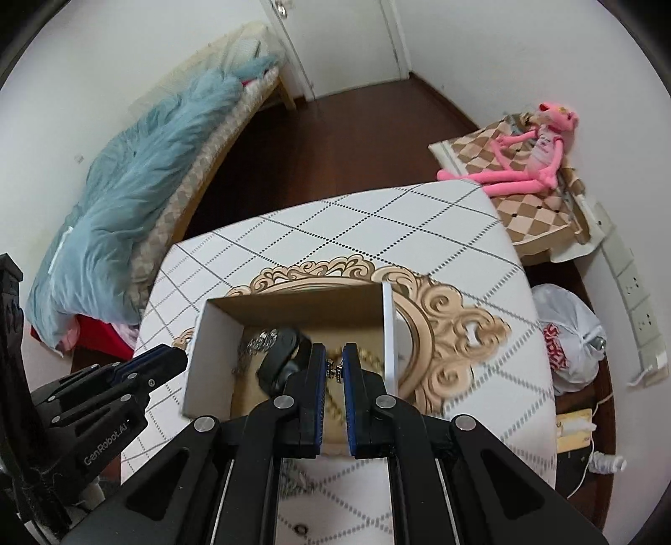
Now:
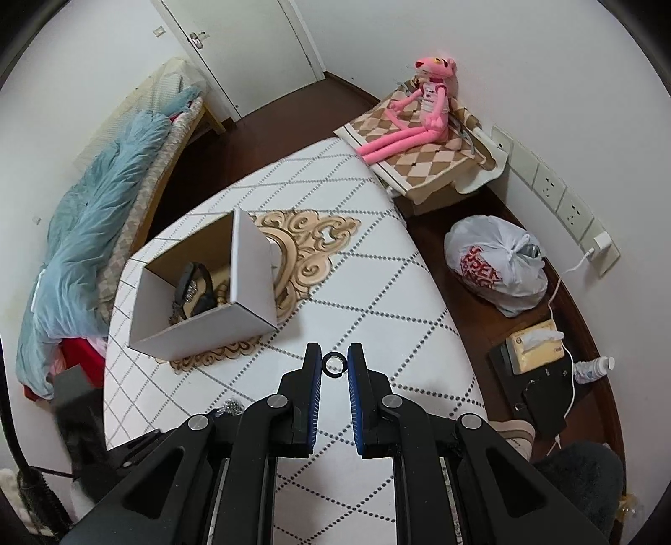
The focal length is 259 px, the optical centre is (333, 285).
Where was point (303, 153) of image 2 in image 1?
[435, 189]
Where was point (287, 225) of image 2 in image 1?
[420, 298]
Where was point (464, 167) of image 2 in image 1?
[562, 235]
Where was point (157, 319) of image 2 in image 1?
[218, 372]
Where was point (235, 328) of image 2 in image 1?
hidden
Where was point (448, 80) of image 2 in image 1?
[565, 134]
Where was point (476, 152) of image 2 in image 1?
[573, 220]
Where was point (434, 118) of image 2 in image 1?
[549, 175]
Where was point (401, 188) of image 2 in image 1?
hidden
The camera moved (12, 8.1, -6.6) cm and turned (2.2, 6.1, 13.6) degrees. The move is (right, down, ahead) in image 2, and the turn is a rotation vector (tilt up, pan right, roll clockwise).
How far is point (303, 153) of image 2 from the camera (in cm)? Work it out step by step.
Match in image 1: (435, 189)
Lens distortion: too large to triangulate
Estimated depth ≈ 39.2 cm
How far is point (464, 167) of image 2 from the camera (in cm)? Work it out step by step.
Match in image 1: (562, 235)
Lens distortion: too large to triangulate
Estimated depth ≈ 54.8 cm
